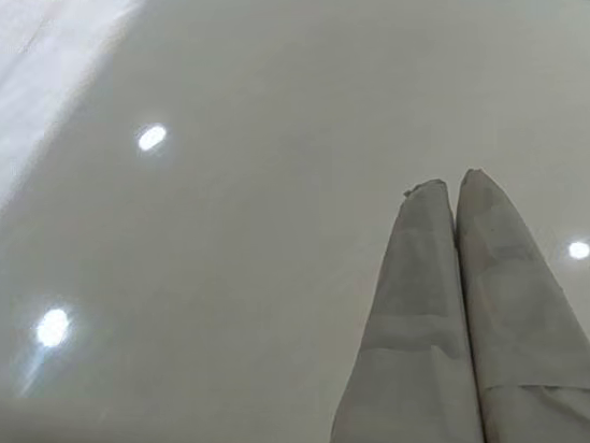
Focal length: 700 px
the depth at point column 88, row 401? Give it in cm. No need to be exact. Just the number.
45
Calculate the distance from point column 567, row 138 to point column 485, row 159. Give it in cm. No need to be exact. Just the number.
9
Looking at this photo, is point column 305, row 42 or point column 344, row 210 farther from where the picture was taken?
point column 305, row 42
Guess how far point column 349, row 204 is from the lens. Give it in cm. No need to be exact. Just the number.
56
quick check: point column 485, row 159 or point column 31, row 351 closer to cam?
point column 31, row 351
